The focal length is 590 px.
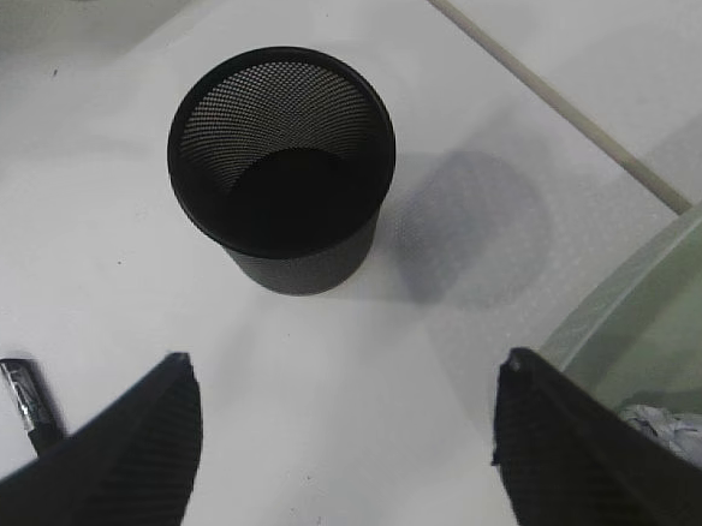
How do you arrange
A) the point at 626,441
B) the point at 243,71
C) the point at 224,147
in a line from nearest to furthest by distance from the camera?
the point at 626,441
the point at 243,71
the point at 224,147

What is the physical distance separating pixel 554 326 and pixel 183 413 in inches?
9.43

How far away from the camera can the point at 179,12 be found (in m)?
0.341

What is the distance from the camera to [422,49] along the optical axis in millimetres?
338

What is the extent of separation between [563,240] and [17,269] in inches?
11.26

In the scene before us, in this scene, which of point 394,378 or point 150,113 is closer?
point 394,378

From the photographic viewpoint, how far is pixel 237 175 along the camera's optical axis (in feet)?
1.018

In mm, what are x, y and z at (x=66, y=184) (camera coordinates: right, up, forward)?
(-153, 42, 318)

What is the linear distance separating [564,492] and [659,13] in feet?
1.132

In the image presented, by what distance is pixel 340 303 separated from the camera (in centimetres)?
30.7

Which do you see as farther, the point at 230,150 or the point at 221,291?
the point at 221,291

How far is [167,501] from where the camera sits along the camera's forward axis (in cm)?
10.1

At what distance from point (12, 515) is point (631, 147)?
1.103 feet

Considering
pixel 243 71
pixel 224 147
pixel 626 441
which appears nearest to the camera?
pixel 626 441

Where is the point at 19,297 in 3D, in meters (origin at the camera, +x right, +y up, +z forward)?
(-0.170, -0.017, 0.305)

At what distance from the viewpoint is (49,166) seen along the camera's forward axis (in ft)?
1.051

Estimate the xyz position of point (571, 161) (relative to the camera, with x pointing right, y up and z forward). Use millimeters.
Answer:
(121, 56, 324)

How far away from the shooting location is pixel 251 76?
23.3cm

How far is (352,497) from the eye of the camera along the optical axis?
28.7 cm

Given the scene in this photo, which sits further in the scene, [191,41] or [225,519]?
[191,41]

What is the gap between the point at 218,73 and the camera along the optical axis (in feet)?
0.722

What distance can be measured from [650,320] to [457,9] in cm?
20.4

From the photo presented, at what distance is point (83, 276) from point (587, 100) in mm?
290
